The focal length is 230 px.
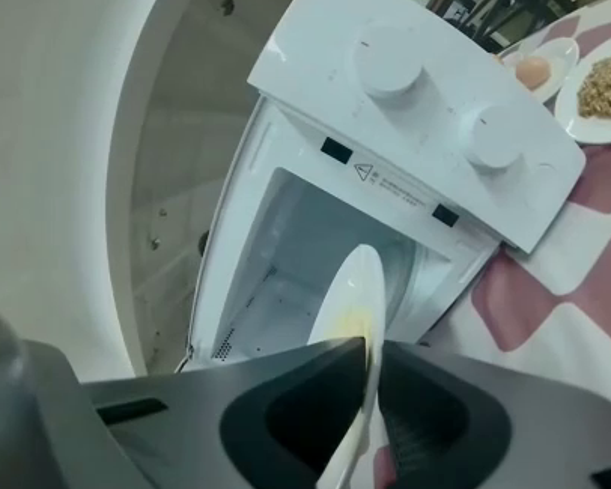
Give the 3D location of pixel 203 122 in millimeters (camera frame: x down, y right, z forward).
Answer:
(-1448, -1325, 2616)

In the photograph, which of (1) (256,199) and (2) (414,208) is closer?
(2) (414,208)

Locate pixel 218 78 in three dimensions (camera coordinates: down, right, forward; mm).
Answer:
(-1881, -1130, 2331)

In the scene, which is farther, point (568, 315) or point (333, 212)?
point (333, 212)

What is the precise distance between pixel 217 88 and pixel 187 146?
0.781 meters

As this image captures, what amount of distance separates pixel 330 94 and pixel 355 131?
0.086 feet

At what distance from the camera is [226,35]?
193.4cm

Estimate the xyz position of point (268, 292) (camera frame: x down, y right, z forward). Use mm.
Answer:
(96, -75, 470)

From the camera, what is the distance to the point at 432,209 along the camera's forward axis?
0.507 ft

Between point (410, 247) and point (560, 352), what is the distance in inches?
7.77

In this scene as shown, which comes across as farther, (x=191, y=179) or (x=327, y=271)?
(x=191, y=179)

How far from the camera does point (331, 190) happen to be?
0.551 ft

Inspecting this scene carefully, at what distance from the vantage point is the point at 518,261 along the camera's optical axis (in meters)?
0.140

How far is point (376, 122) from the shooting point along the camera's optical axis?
4.41 inches

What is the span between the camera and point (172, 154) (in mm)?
2475

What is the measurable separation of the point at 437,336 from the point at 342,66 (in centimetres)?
25.6

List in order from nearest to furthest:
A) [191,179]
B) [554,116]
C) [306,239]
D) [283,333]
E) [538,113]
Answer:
[538,113], [554,116], [283,333], [306,239], [191,179]

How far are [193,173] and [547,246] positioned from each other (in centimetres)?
343.0

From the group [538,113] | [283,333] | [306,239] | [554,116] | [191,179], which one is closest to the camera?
[538,113]

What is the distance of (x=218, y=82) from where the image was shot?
2.365m

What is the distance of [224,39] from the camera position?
1967mm

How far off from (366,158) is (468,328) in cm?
18.0

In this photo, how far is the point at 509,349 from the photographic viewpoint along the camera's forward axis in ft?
0.393
